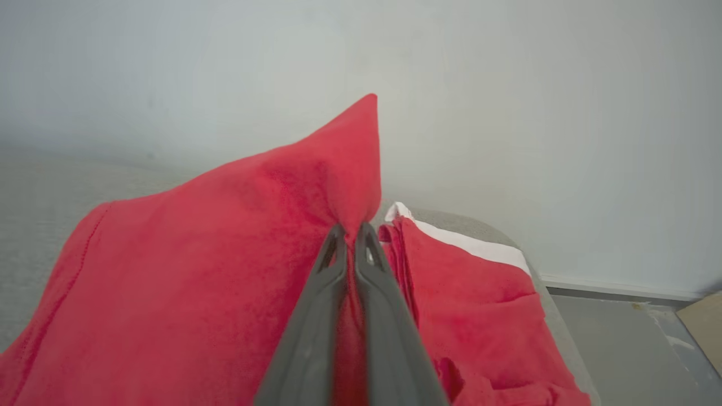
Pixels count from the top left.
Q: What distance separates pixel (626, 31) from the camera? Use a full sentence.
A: Pixel (626, 31) lies at roughly 29.1 cm from the camera.
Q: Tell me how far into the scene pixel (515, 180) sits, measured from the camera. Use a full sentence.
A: Along the camera's viewing axis, pixel (515, 180) is 42.9 cm out.
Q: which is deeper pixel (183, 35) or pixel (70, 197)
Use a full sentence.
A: Ranking pixel (183, 35) and pixel (70, 197) by depth, the farther comes out as pixel (183, 35).
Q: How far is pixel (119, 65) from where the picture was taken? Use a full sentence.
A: Seen from the camera, pixel (119, 65) lies at a depth of 33.1 cm.
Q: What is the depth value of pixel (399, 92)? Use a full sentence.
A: Looking through the camera, pixel (399, 92) is about 34.8 cm away.
